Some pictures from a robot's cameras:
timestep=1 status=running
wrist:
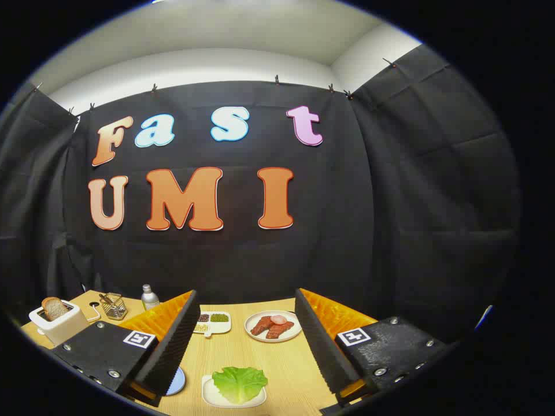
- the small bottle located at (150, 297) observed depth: 44 cm
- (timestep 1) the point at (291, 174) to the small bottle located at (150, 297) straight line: 80 cm
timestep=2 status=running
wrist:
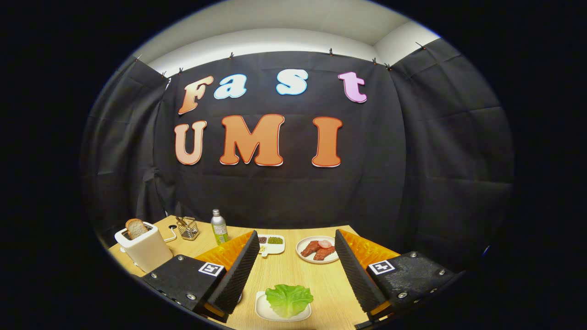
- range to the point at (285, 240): 61 cm
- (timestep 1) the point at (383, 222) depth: 87 cm
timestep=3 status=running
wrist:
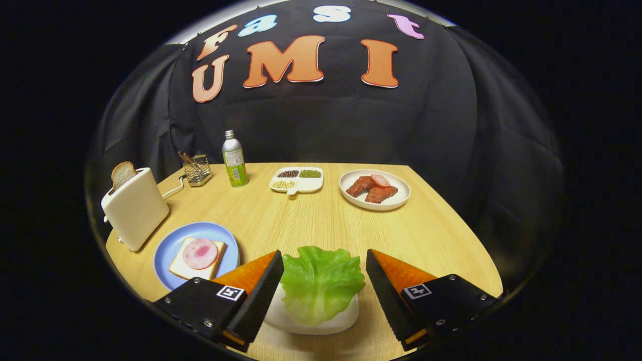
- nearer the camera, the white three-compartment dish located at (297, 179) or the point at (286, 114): The white three-compartment dish located at (297, 179)
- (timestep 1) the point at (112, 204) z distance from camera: 68 cm
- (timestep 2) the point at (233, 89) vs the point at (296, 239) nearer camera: The point at (296, 239)
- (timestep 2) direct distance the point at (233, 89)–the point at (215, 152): 47 cm
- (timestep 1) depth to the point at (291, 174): 86 cm
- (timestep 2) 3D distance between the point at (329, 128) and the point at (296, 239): 66 cm
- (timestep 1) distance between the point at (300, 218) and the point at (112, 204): 94 cm
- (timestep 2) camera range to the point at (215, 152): 77 cm
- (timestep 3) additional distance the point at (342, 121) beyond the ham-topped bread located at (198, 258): 44 cm
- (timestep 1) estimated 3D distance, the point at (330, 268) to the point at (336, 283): 11 cm
